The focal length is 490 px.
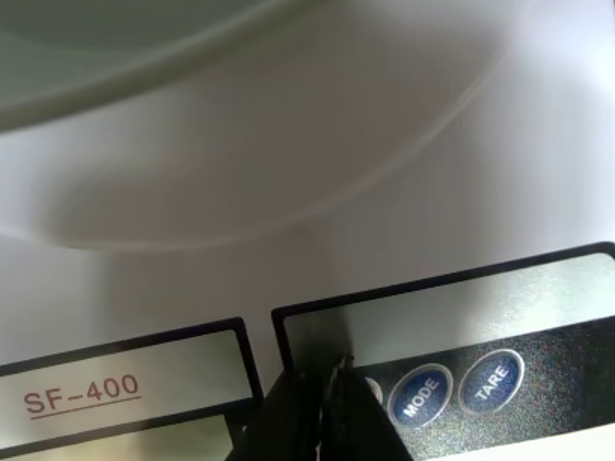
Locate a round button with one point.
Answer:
(374,389)

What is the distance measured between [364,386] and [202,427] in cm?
3.6

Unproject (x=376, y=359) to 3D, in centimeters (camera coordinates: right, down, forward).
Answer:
(1.4, 2.5, 9.6)

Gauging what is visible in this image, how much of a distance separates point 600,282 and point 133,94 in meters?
0.091

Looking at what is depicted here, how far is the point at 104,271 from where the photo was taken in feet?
0.303

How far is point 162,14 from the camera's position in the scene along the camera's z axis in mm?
83

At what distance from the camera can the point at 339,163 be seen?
3.38 inches

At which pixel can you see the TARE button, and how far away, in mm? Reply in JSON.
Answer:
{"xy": [492, 384], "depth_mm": 97}

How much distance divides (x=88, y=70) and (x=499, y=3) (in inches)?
2.75

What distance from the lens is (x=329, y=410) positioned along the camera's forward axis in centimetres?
8.8

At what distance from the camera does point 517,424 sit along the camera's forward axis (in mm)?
99

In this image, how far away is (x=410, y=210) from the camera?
91mm

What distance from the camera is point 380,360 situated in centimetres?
9.6

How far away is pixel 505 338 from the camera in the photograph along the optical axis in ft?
0.311

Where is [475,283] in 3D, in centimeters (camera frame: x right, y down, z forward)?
(3.2, 1.0, 9.3)

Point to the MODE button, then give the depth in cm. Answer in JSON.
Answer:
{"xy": [419, 396], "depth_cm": 9.7}

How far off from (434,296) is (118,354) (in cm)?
6.2
